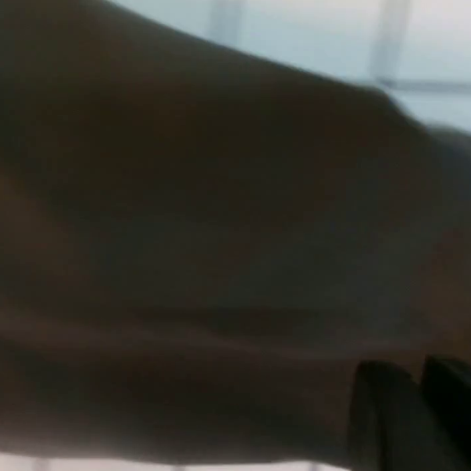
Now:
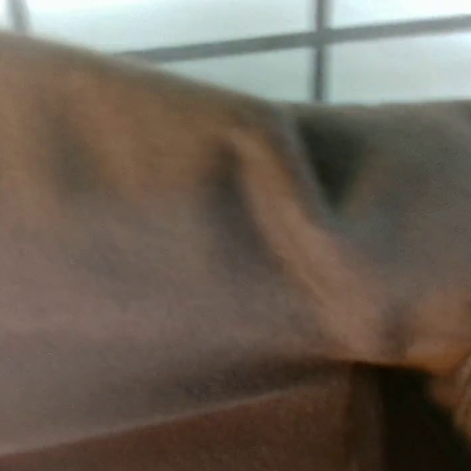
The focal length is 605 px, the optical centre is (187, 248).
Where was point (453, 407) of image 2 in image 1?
on the gripper
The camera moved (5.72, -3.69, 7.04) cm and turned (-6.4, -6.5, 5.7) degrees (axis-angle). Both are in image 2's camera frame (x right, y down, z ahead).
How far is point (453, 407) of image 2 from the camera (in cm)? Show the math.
Match in image 1: it moves with the camera, so can't triangulate
Estimated depth ≈ 10.3 cm
